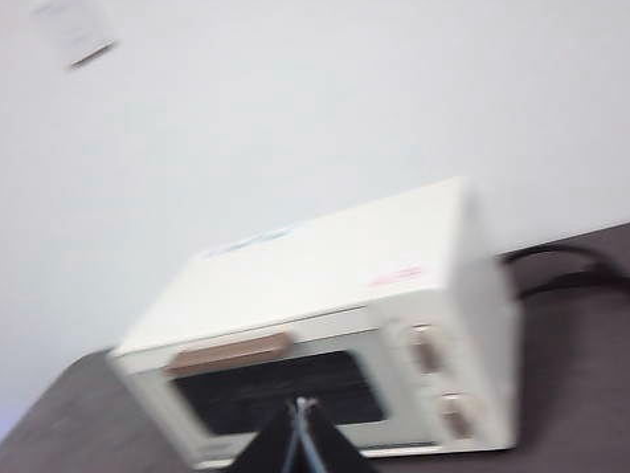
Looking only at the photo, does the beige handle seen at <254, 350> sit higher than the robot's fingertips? Yes.
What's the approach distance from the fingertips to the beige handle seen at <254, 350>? 14 inches along the approach axis.
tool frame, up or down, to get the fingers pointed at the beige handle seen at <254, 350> Go down.
